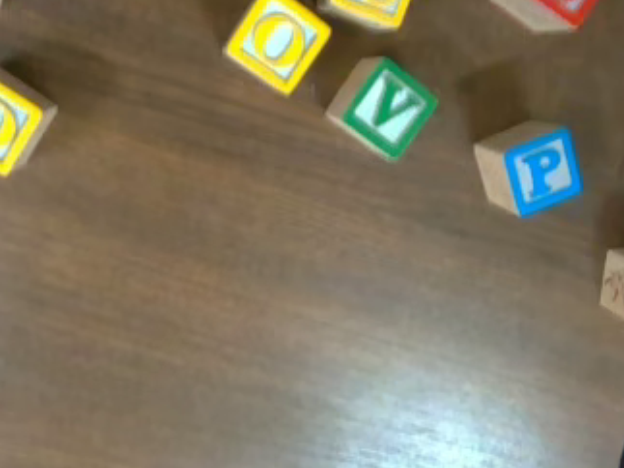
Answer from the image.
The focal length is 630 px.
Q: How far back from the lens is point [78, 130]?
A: roughly 0.263 m
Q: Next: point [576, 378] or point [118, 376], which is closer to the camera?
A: point [118, 376]
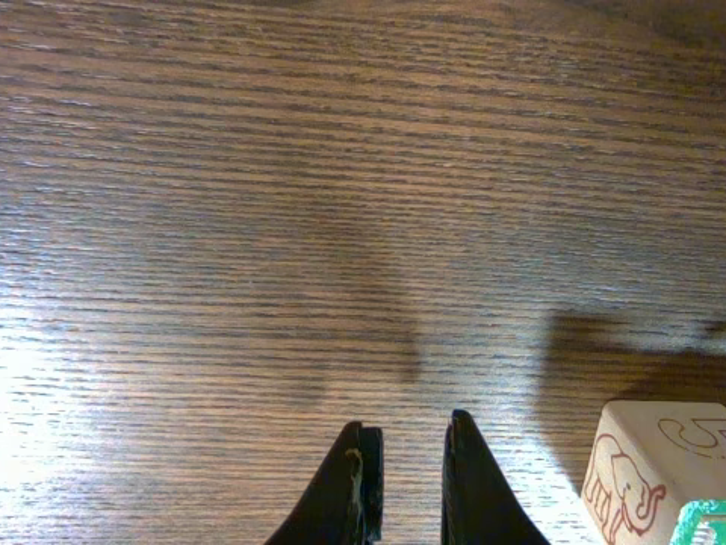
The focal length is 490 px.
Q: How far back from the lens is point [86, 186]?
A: roughly 0.095 m
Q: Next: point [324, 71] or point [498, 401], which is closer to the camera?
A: point [324, 71]
